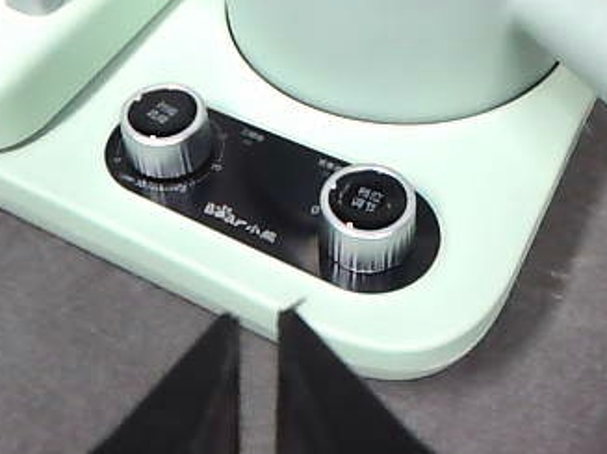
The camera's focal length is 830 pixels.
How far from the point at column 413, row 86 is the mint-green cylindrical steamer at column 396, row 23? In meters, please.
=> 0.032 meters
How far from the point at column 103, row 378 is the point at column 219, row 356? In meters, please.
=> 0.233 meters
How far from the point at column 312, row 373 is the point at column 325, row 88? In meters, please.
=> 0.232 meters
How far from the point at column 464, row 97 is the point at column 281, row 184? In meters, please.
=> 0.078 meters
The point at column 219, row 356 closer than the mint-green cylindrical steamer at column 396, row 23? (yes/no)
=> Yes
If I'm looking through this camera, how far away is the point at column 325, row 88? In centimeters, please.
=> 32.3 centimeters
